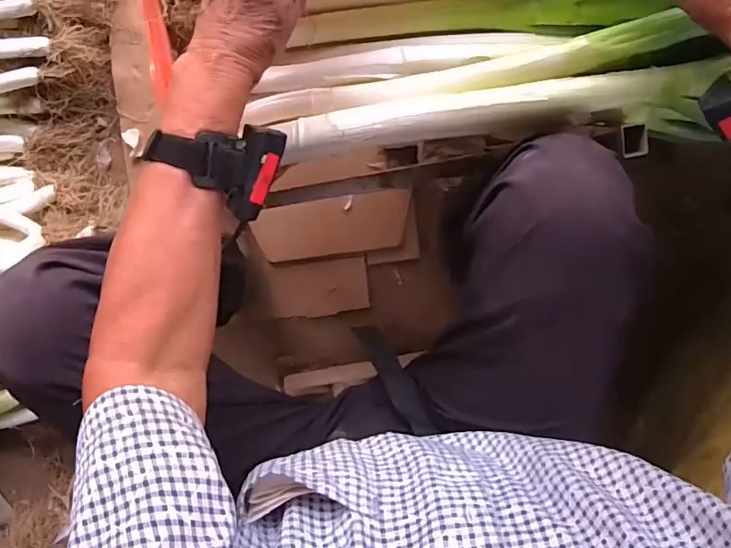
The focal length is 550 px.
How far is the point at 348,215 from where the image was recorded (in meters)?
0.811

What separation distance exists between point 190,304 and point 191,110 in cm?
12.9

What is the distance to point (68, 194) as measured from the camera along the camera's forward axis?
0.691 metres

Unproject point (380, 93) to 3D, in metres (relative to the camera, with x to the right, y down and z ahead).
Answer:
(0.013, -0.141, 0.415)

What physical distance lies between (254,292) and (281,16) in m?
0.539

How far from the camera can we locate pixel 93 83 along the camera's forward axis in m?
0.677

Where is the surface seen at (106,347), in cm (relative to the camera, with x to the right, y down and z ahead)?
(-16.0, 5.1, 31.5)

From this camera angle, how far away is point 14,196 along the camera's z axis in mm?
668

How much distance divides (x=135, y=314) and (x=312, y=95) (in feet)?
0.749

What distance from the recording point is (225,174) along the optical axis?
1.261 feet

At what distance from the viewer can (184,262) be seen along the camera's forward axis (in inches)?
13.09

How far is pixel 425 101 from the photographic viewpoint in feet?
1.327

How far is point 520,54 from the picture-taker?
386mm

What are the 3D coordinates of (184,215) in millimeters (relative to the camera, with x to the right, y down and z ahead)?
(-116, -36, 337)

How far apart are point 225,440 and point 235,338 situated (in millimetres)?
372

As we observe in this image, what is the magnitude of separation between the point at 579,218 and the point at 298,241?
0.519m

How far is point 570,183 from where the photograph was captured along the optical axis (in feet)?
1.172
